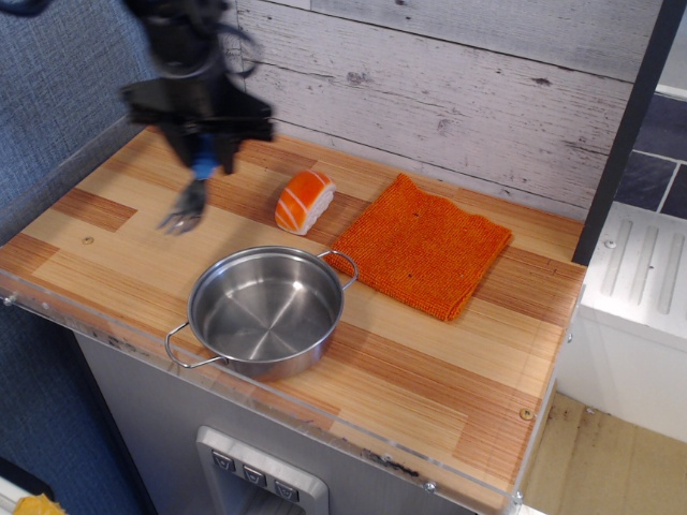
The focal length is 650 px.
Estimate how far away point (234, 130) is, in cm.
44.1
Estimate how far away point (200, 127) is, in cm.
45.0
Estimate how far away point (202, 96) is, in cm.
41.0
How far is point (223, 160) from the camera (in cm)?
46.7
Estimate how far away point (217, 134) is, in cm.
44.2
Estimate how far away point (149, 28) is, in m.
0.366
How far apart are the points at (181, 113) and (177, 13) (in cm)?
8.0
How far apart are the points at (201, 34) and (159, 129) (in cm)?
8.8
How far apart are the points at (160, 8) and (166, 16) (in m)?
0.008
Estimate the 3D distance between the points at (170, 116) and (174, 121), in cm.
0.5
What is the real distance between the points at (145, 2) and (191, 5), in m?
0.037
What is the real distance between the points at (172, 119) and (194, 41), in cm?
8.3
